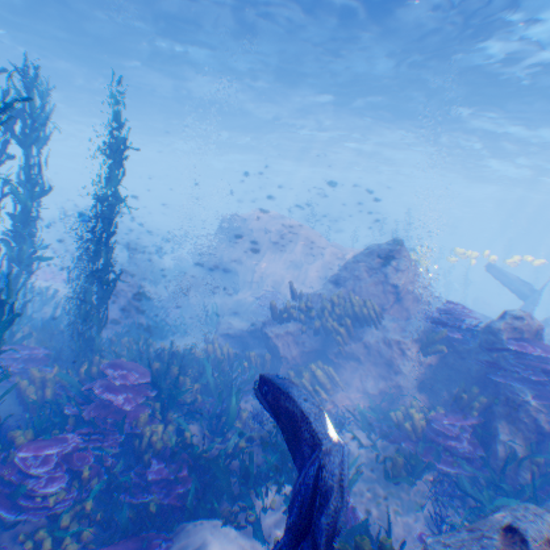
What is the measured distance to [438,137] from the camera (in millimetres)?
28770

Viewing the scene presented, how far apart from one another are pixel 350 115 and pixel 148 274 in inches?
663

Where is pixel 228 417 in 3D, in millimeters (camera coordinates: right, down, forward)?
(-925, 2714, 8501)

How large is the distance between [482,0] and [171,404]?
48.9 ft

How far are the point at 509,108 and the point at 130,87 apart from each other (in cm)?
2243

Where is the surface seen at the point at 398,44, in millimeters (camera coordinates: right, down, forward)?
(4950, -9377, 16223)

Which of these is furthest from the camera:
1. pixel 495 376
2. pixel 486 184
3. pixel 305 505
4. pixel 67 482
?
pixel 486 184

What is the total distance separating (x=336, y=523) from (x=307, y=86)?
22029 millimetres

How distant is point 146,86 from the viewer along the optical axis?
25303 millimetres

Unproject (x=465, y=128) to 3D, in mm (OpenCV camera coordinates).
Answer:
(11959, -9373, 26007)

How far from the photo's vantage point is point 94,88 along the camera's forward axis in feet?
89.3

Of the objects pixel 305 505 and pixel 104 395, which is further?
pixel 104 395

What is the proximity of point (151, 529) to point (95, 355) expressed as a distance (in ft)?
14.6

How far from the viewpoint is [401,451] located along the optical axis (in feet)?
28.7

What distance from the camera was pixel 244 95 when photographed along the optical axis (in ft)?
81.4

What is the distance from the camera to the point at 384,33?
50.9 ft

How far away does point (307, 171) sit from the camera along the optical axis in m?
50.3

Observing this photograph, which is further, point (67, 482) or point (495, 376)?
point (495, 376)

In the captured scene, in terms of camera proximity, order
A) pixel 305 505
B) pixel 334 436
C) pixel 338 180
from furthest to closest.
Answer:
pixel 338 180
pixel 334 436
pixel 305 505

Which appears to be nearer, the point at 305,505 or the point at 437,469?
the point at 305,505

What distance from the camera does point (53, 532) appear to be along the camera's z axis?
258 inches

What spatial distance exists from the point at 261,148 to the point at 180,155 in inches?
591

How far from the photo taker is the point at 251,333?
12.7 meters
